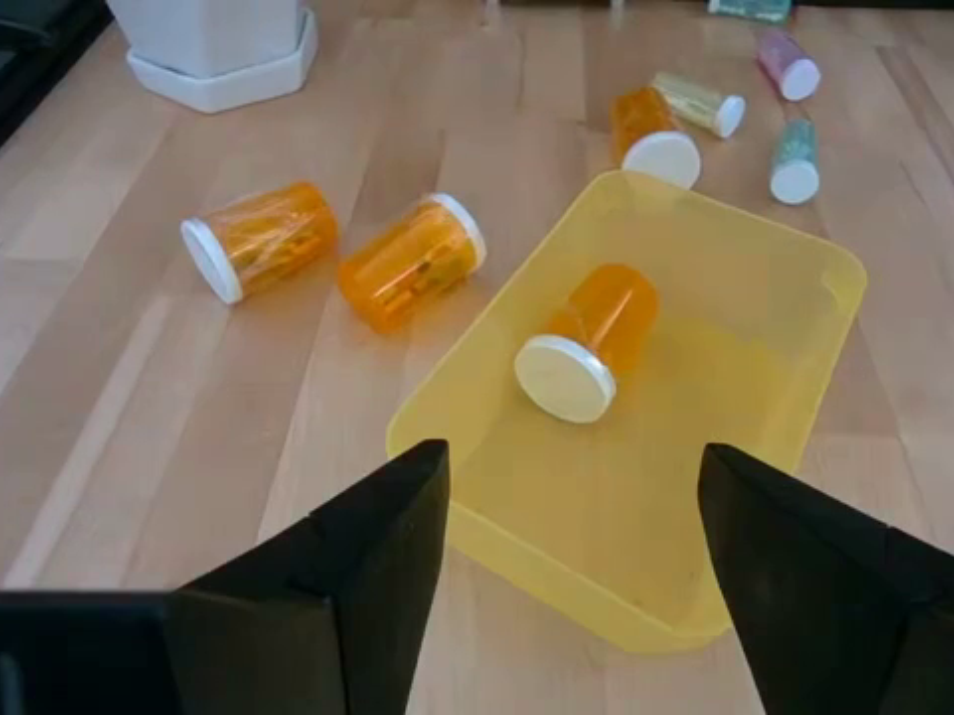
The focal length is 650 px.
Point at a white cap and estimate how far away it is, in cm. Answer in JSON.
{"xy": [563, 376], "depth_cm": 27.8}
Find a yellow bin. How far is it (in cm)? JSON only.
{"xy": [577, 523], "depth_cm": 27.0}
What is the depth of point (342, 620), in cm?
6.3
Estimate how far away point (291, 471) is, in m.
0.282
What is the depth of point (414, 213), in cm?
32.7
